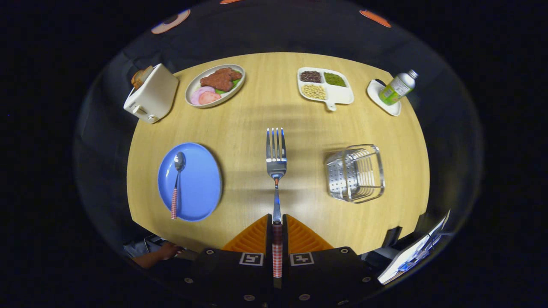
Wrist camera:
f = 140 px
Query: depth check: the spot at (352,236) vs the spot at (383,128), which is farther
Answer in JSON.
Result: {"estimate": "spot at (383,128)"}
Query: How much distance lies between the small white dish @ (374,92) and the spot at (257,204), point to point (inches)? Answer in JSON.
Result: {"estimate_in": 20.2}
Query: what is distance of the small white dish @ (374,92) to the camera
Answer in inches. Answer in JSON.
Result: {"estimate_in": 12.7}
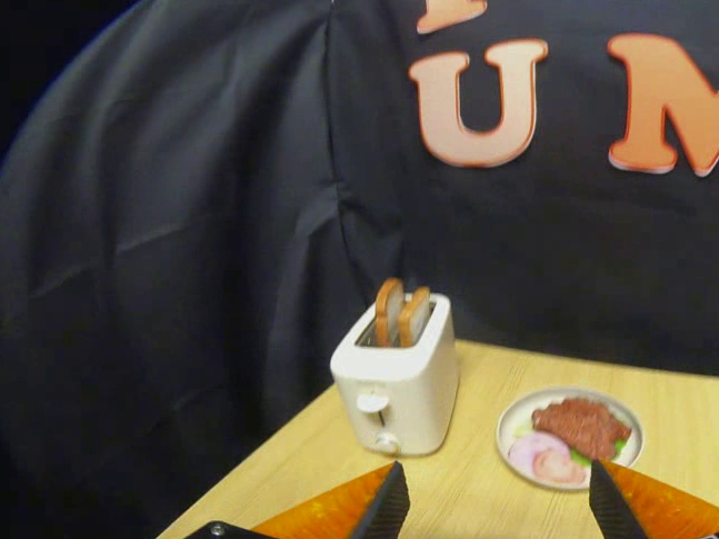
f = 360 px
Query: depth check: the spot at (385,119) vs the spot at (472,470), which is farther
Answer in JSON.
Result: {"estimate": "spot at (385,119)"}
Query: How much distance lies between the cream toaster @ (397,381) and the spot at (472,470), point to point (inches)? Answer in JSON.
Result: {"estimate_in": 6.9}
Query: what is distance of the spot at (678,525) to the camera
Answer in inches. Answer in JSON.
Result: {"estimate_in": 1.8}
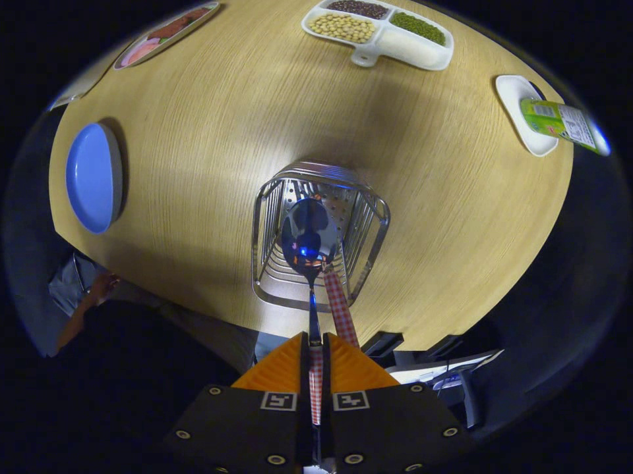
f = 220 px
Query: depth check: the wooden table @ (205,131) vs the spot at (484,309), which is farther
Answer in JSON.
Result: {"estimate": "spot at (484,309)"}
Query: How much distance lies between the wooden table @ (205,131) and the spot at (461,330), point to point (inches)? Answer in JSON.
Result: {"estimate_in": 22.1}
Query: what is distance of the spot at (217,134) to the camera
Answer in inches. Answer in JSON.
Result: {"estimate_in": 7.2}
